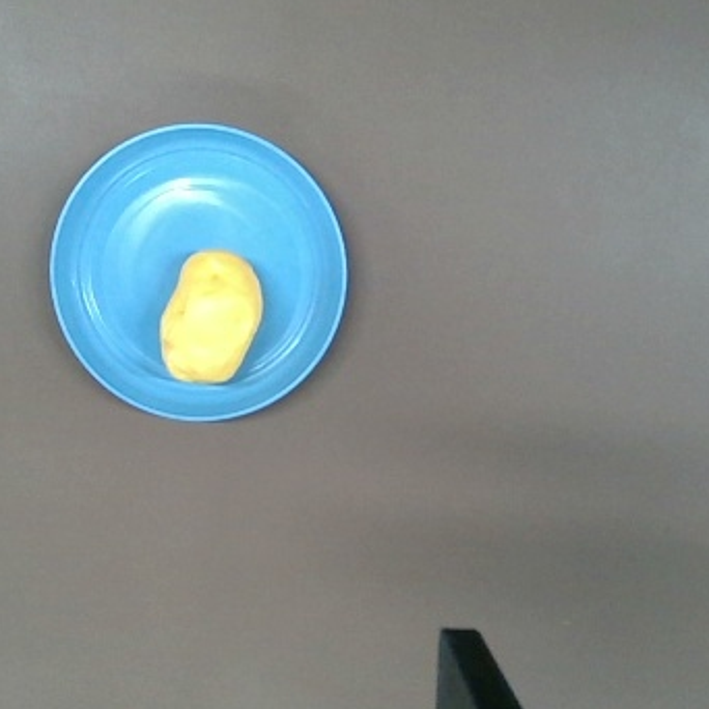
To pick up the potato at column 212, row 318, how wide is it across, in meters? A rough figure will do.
around 0.06 m
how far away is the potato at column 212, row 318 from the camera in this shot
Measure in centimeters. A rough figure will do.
around 51 cm
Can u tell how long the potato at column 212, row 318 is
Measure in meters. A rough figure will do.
around 0.09 m
